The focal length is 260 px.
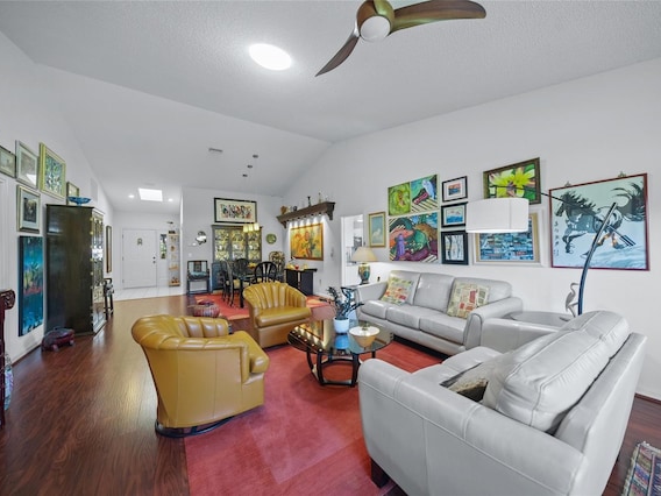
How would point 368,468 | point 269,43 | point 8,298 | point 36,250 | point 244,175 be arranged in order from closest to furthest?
point 368,468
point 8,298
point 269,43
point 36,250
point 244,175

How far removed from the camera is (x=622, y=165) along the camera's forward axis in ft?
7.36

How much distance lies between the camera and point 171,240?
31.8 feet

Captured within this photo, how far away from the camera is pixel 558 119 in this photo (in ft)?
8.59

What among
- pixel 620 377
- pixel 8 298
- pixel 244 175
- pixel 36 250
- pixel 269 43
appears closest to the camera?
pixel 620 377

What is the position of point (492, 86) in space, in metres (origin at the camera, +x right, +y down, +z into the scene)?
(1.85, -1.83, 2.85)

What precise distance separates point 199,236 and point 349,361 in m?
6.51

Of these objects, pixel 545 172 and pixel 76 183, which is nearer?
pixel 545 172

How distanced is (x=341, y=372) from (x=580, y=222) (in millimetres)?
2859

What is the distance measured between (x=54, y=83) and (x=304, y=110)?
11.3ft

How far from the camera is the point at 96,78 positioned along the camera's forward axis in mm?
3854

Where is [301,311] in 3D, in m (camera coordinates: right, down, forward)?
(-0.36, 0.85, 3.53)

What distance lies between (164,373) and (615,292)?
3814 millimetres

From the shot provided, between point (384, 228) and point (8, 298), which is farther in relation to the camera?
point (384, 228)

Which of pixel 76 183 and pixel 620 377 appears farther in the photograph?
pixel 76 183

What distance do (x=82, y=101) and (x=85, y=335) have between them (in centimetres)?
355

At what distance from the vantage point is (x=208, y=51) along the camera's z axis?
9.25 feet

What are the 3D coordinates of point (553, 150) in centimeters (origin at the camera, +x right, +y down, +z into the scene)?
(240, -104, 266)

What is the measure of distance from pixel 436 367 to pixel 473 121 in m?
3.18

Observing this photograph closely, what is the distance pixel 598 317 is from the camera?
4.36 feet

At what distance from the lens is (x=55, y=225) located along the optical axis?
13.0 feet

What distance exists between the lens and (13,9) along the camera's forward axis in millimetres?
2628

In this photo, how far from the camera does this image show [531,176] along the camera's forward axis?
9.22ft
